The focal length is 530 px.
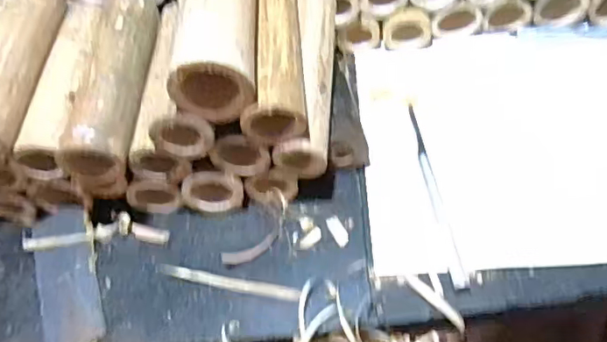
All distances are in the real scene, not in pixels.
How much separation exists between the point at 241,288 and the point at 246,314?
0.022 metres

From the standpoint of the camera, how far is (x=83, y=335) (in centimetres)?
42.4

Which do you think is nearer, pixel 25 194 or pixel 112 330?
pixel 112 330

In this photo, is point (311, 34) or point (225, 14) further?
point (311, 34)

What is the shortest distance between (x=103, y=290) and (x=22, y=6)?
0.254 m

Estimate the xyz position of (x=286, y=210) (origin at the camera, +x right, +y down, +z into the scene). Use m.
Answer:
(-0.014, 0.035, 0.467)

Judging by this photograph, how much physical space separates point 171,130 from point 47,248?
0.184 meters

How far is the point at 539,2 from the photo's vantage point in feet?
1.803

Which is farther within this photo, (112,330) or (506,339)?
(506,339)

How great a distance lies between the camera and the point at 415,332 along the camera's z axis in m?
0.421

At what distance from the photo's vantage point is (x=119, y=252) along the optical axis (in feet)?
1.542

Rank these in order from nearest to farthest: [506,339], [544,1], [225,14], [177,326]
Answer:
[225,14] < [177,326] < [544,1] < [506,339]

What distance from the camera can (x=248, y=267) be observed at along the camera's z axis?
0.441 meters

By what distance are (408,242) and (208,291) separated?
191 millimetres

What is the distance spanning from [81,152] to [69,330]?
147mm

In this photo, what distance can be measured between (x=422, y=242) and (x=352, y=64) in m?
0.213

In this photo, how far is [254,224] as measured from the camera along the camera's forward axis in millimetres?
470

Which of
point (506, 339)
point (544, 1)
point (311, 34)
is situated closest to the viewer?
point (311, 34)

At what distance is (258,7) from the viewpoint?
0.428m

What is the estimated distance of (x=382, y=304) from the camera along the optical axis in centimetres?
41.5

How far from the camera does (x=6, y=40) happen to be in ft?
1.461

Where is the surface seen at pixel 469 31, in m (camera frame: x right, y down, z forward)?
(0.183, -0.153, 0.578)

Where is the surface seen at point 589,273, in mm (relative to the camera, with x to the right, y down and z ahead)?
(226, 81, 414)
